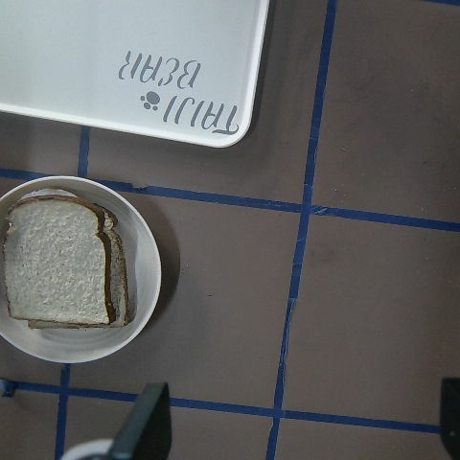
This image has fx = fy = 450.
- What vertical jog, in the tool frame, puts the fingertips in line with the bread at pixel (x=57, y=244)? Give it in centimetres.
- Up 1.2 cm.
- Quick one: depth of the plate at pixel (x=59, y=345)? Give it in centimetres.
- 48.5 cm.
- Would the gripper have to move left or right to meet the bread at pixel (x=57, y=244)?
- Left.
- Along the gripper's forward direction, how far do the fingertips have left to the bread at pixel (x=57, y=244)? Give it in centimetres.
- 28.2 cm.
- You're trying to reach the plate at pixel (x=59, y=345). Move left or right?
- Left.
